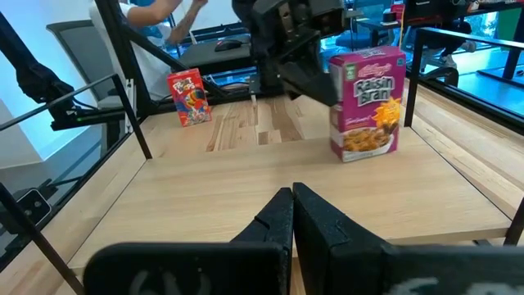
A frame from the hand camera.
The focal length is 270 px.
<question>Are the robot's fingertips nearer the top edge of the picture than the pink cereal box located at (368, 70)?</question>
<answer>No</answer>
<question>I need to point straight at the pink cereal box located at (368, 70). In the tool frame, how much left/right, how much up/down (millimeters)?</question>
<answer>Right: 98 millimetres and up: 34 millimetres</answer>
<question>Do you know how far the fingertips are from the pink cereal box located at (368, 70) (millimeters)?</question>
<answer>~226 millimetres</answer>
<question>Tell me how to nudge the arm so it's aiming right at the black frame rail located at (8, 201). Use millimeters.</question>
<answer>Left: 235 millimetres and down: 67 millimetres</answer>
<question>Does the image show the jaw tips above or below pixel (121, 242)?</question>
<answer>Above</answer>
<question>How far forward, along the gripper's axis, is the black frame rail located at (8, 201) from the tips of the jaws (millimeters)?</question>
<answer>~103 millimetres</answer>
